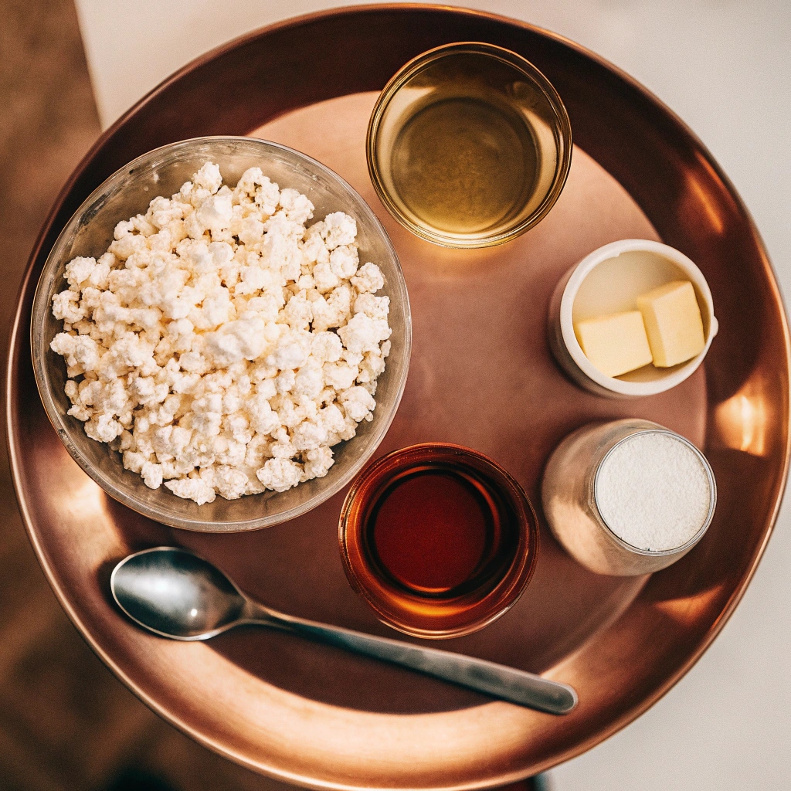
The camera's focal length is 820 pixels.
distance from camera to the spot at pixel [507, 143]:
34 cm
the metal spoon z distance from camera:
33 cm
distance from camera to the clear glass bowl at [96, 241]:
32 cm
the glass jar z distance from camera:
30 cm
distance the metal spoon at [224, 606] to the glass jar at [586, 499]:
15 cm
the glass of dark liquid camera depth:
33 cm
